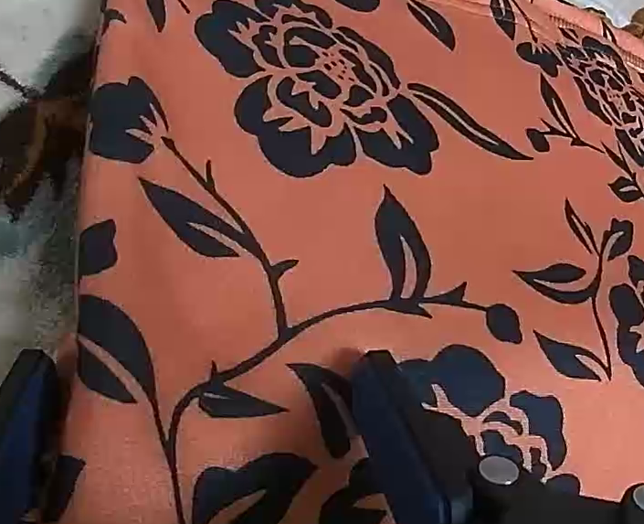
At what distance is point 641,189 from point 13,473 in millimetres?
247

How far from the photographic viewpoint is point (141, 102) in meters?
0.129

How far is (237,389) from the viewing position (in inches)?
4.47

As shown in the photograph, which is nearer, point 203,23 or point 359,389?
point 359,389

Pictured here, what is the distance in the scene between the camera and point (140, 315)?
0.352ft

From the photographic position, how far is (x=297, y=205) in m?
0.143

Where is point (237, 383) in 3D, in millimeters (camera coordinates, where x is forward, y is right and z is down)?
(114, -17, 25)

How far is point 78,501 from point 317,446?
5.1 centimetres

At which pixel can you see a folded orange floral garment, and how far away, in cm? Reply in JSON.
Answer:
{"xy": [386, 227], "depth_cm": 15.1}

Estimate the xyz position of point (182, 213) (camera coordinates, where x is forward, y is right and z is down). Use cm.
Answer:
(12.4, -3.2, -1.1)

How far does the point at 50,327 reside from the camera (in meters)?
0.128

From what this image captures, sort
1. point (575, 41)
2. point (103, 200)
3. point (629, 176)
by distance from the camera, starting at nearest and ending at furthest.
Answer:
1. point (103, 200)
2. point (629, 176)
3. point (575, 41)

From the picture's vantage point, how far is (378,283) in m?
0.142

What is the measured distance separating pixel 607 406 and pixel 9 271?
17.3 cm

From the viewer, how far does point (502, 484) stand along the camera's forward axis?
80 mm

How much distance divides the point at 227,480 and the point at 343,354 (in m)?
0.040

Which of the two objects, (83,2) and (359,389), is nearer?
(359,389)

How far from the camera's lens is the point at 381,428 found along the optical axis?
10.2cm
